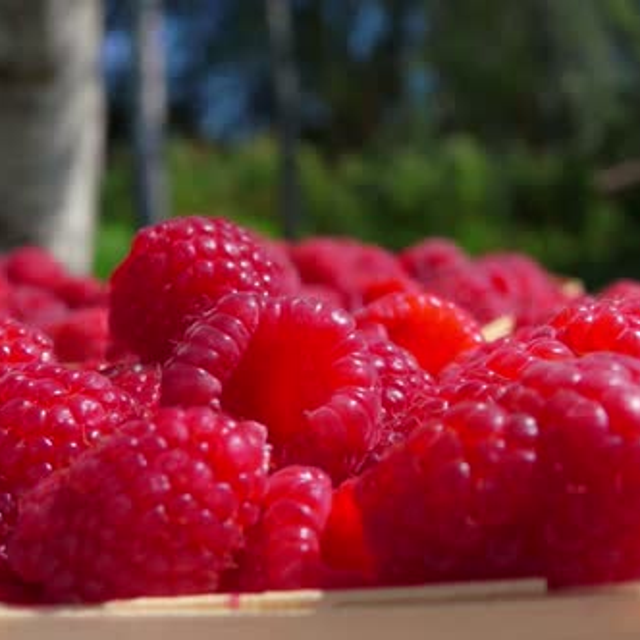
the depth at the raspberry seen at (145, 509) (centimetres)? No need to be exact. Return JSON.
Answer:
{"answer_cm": 15}
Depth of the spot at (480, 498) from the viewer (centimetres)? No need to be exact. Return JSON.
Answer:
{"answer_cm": 14}
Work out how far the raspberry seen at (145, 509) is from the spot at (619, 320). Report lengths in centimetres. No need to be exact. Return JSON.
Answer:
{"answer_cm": 5}
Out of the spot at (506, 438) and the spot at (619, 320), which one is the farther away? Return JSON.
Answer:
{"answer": "spot at (619, 320)"}
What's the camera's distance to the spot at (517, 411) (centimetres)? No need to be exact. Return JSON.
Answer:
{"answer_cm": 15}
